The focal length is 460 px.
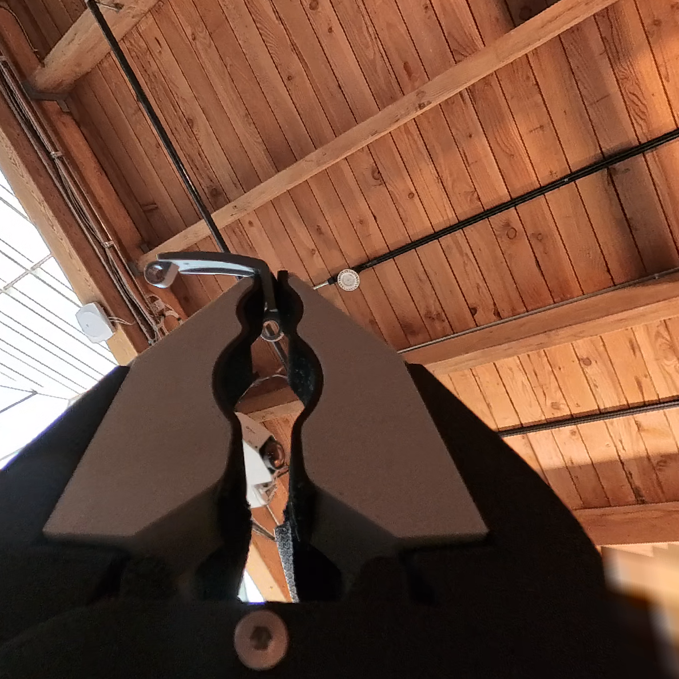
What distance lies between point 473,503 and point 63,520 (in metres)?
0.060

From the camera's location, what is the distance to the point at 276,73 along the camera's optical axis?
2380mm

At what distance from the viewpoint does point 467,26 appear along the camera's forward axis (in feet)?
6.901

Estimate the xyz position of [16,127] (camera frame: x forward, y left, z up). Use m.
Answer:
(2.410, 1.930, 1.264)

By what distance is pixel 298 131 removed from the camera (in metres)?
2.483

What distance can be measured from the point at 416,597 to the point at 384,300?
2.728 meters

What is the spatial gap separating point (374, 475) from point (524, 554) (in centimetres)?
2.2

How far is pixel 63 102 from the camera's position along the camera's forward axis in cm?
274.4

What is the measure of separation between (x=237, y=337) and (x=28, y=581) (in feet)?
0.191

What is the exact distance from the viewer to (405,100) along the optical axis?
2.036 meters

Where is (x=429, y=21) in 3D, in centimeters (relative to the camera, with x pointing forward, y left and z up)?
(212.9, -38.3, 147.3)

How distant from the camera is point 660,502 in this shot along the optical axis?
2848mm

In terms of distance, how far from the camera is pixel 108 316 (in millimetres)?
2702

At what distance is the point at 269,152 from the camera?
256.8 centimetres

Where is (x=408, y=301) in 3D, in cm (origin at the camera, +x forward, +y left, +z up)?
(273.1, -35.4, 23.8)

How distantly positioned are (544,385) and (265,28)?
7.945 feet

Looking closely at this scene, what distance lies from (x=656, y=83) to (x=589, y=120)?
245mm

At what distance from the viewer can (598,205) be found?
7.526ft
